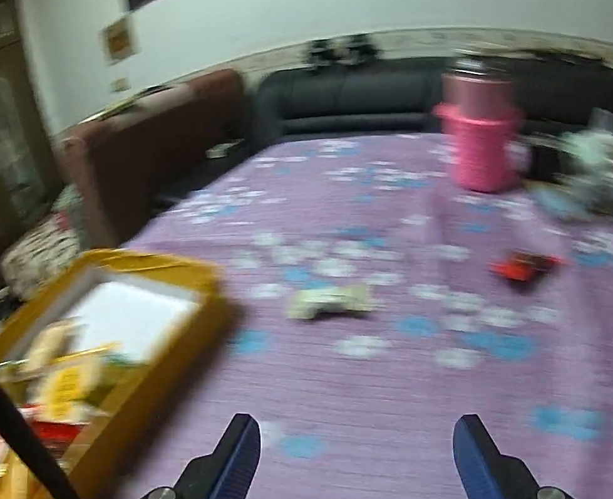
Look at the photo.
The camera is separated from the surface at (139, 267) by 37.3 centimetres.
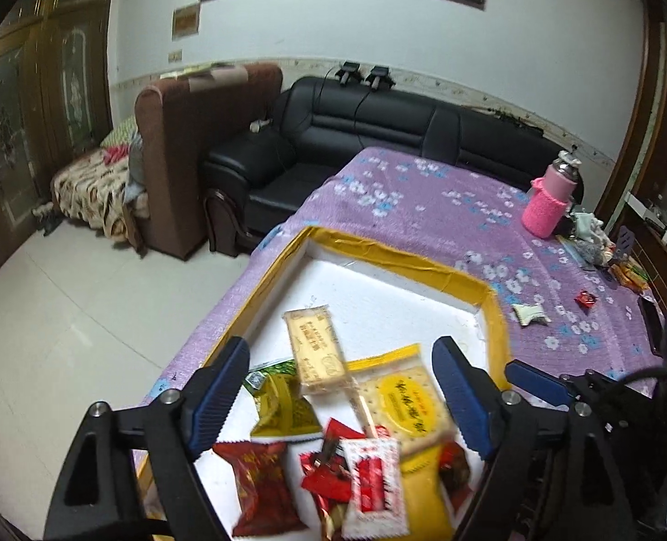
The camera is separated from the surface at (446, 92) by 126.7 centimetres.
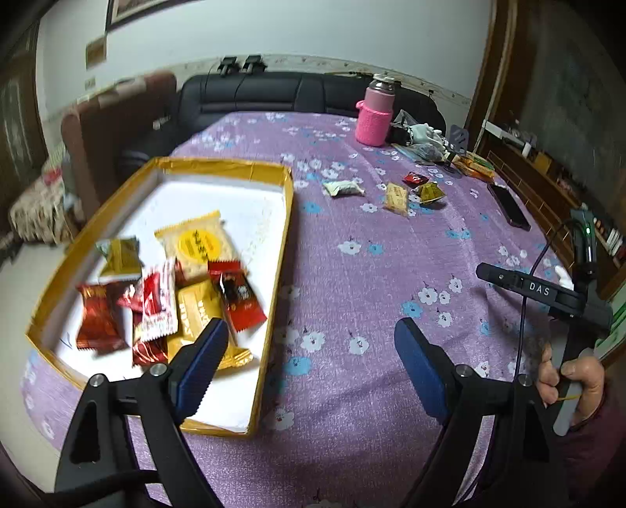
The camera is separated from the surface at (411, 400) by 15.9 centimetres.
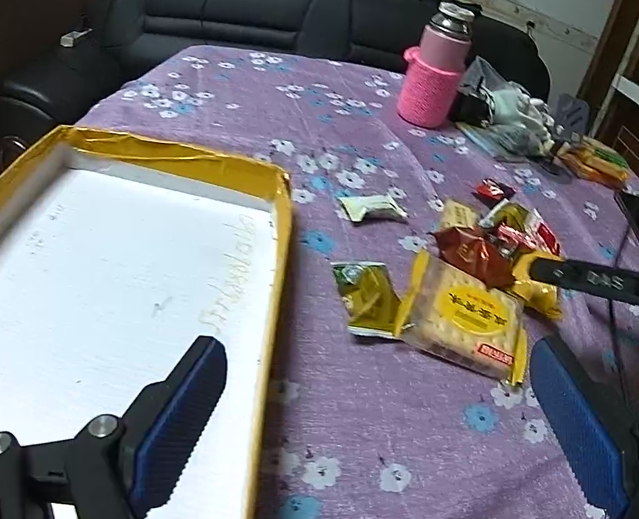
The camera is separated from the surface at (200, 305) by 26.2 centimetres.
